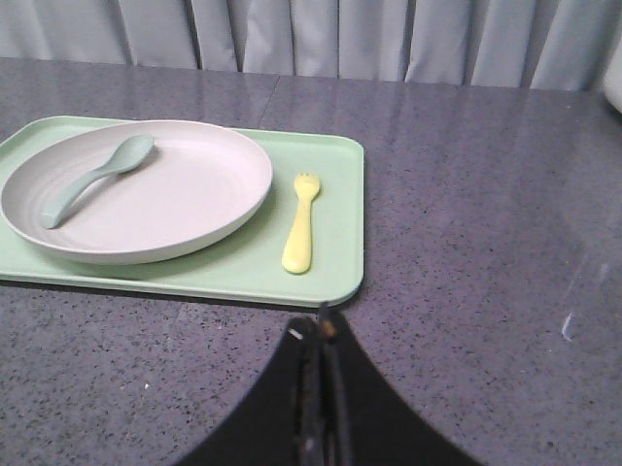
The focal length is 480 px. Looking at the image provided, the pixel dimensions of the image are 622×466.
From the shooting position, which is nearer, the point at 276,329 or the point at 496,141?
the point at 276,329

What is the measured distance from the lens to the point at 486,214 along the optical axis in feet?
1.463

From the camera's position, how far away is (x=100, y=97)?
2.155ft

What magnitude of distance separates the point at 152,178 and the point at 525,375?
367mm

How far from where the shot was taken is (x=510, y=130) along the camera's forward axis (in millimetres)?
601

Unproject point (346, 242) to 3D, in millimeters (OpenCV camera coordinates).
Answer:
(33, 17, 402)

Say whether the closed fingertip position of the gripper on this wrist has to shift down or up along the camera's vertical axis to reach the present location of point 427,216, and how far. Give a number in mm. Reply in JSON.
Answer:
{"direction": "up", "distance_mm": 37}

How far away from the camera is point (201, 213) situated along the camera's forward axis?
432 millimetres

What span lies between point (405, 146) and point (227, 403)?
378 mm

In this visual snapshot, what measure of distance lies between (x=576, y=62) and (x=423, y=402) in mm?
631

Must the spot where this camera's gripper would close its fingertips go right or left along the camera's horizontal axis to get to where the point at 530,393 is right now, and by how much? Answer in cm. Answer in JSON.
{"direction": "right", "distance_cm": 13.0}

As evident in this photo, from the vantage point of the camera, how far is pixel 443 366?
304 mm

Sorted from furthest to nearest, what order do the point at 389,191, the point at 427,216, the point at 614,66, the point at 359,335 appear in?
the point at 614,66, the point at 389,191, the point at 427,216, the point at 359,335

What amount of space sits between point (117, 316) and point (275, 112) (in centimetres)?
37.8

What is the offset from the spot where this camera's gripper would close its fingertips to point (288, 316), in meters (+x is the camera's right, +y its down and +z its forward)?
(-0.017, 0.034, 0.220)

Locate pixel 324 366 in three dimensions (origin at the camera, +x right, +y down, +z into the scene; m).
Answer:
(0.003, 0.028, 0.092)

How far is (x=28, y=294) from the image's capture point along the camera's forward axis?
1.139ft

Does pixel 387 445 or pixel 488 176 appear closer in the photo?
pixel 387 445

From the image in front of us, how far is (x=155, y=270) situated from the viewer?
1.201 ft

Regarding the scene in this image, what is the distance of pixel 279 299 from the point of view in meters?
0.331

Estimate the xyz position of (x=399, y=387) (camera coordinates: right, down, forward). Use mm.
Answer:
(56, 100, 291)

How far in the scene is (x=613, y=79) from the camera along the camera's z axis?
0.631 metres

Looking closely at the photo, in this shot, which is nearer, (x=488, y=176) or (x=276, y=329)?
(x=276, y=329)

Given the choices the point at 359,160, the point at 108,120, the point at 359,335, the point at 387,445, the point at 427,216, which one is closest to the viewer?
the point at 387,445

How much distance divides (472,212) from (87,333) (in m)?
0.337

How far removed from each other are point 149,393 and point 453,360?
0.188m

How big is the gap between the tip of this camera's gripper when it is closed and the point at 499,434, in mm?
203
